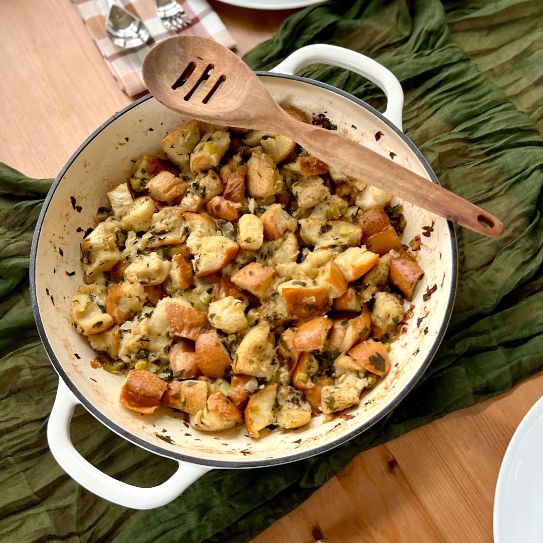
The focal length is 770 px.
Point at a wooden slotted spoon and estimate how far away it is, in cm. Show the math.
Position in the image: (257, 109)
Edge pixels: (148, 55), (501, 231)
Size in the image = √((501 − 148)² + (231 − 55)²) = 394 px
Physical size ≈ 30.7 cm
Distance = focal length × physical size / size in the image = 770 × 30.7 / 394 = 60.0 cm
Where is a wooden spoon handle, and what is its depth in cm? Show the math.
Position in the image: (389, 176)
Edge pixels: (280, 122), (501, 231)
Size in the image = √((501 − 280)² + (231 − 122)²) = 246 px
Physical size ≈ 18.0 cm
Distance = focal length × physical size / size in the image = 770 × 18.0 / 246 = 56.3 cm
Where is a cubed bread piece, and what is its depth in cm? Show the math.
Position in the image: (329, 233)
Edge pixels: (300, 230), (361, 235)
Size in the image = √((361 − 300)² + (235 − 230)²) = 61 px
Physical size ≈ 5.0 cm
Distance = focal length × physical size / size in the image = 770 × 5.0 / 61 = 63.1 cm
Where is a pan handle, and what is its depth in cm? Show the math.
Position in the image: (101, 478)
Edge pixels: (47, 427), (171, 500)
Size in the image = √((171 − 47)² + (500 − 427)²) = 144 px
Physical size ≈ 10.4 cm
Distance = focal length × physical size / size in the image = 770 × 10.4 / 144 = 55.6 cm
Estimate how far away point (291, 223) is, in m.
0.633
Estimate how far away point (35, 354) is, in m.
0.668
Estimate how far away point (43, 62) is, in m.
0.778
